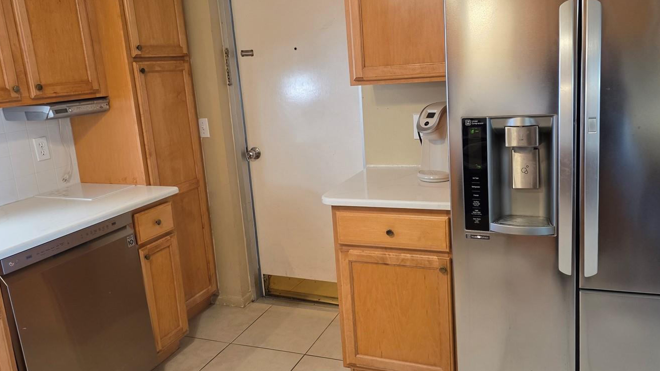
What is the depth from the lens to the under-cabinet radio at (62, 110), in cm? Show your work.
Edges: (4, 116), (109, 104)
Physical size parallel to the image plane: about 52.2 cm
Size in the image = sqrt((109 - 4)^2 + (116 - 104)^2) = 106 px
Focal length: about 530 px
Distance from the camera = focal length * physical size / size in the image = 530 * 52.2 / 106 = 261.0 cm
